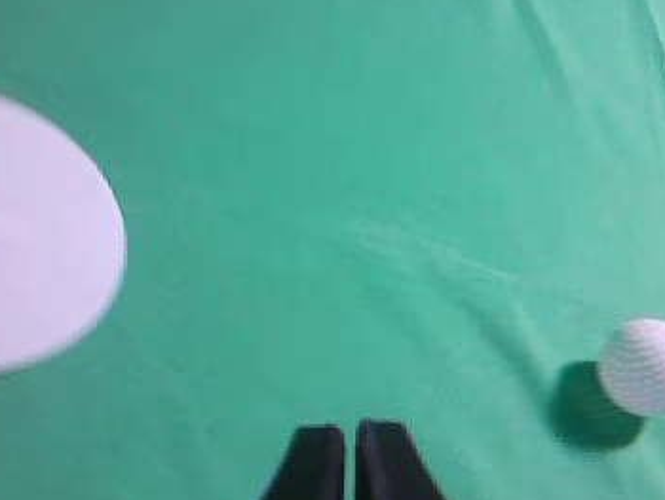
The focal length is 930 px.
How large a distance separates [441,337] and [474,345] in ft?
0.048

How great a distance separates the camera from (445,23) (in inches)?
21.17

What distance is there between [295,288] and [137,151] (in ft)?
0.290

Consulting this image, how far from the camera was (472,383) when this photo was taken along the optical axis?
377mm

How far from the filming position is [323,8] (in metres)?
0.505

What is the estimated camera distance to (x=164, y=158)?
39.4 cm

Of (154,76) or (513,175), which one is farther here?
(513,175)

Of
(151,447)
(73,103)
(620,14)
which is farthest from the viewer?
(620,14)

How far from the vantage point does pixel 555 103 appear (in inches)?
20.70

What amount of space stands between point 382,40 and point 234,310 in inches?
8.31

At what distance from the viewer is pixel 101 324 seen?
1.092 ft

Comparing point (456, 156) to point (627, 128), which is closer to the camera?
point (456, 156)

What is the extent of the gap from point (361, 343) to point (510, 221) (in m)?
0.119

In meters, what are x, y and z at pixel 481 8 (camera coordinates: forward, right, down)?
(0.563, 0.090, -0.145)

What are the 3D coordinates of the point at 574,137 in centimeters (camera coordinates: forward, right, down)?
(51.2, 13.3, -6.1)

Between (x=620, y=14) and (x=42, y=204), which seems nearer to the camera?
(x=42, y=204)

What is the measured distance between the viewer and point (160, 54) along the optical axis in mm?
434

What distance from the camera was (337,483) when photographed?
0.100m

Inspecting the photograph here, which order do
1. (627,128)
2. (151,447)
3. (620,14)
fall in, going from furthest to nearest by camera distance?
1. (620,14)
2. (627,128)
3. (151,447)

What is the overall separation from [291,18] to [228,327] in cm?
20.4

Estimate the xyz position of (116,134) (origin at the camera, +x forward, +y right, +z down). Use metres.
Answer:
(0.393, -0.090, -0.049)

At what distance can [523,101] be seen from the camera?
1.692ft

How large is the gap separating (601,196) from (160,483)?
287 millimetres
